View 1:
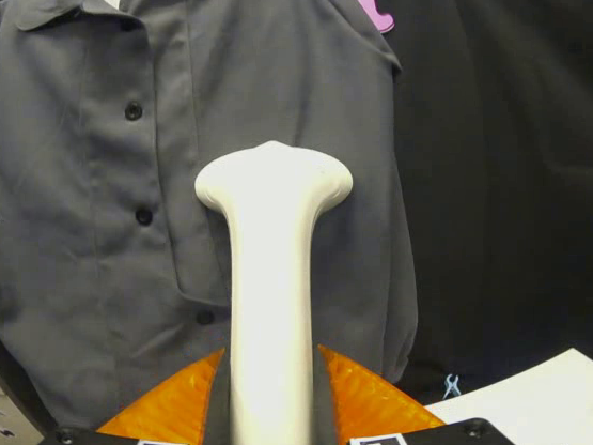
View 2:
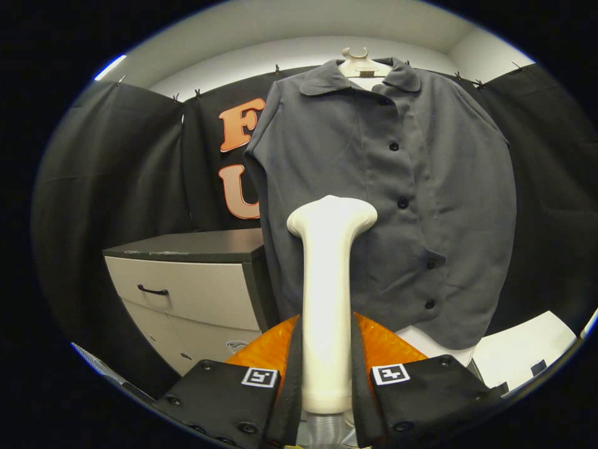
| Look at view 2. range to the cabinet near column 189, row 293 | 35 centimetres |
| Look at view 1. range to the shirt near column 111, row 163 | 26 centimetres |
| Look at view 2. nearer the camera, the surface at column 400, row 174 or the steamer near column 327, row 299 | the steamer near column 327, row 299 |
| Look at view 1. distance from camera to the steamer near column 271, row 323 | 13 centimetres |
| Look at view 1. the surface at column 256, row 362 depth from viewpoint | 12 centimetres |
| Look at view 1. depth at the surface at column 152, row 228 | 27 centimetres |
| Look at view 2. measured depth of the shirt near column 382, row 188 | 27 centimetres |
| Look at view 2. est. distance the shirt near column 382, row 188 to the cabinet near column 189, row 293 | 41 centimetres |
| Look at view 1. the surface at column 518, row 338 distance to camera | 94 centimetres |
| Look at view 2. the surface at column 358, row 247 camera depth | 28 centimetres |
